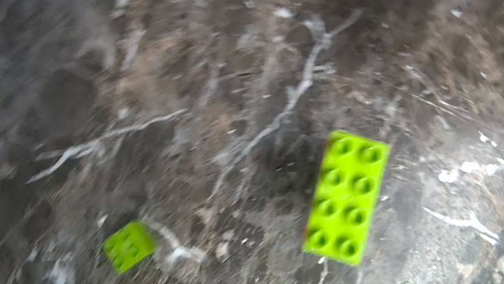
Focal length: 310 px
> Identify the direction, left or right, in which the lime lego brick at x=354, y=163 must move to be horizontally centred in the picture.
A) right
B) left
B) left
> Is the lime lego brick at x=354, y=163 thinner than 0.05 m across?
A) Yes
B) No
A) Yes
